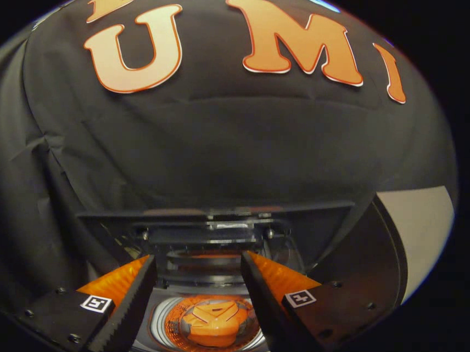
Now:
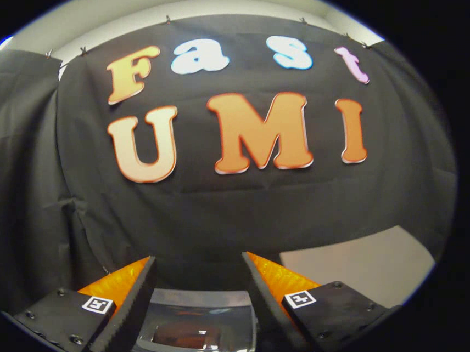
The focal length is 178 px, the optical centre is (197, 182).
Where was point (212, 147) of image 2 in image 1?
[236, 42]
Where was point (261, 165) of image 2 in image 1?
[307, 70]
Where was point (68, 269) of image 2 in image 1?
[54, 232]
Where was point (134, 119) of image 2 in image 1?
[119, 26]
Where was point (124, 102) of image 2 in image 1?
[107, 16]
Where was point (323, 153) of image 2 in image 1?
[371, 80]
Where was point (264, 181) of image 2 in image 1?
[310, 90]
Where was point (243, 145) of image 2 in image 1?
[281, 43]
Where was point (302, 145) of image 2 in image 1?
[351, 63]
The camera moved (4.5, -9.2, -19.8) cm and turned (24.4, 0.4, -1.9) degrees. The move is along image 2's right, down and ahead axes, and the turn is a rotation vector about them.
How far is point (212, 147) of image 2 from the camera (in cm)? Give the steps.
Same point in image 1: (236, 42)
Lens distortion: too large to triangulate
Depth by eye ≈ 59.1 cm
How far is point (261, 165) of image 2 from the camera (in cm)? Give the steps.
Same point in image 1: (307, 70)
Lens distortion: too large to triangulate
Depth by eye ≈ 57.3 cm
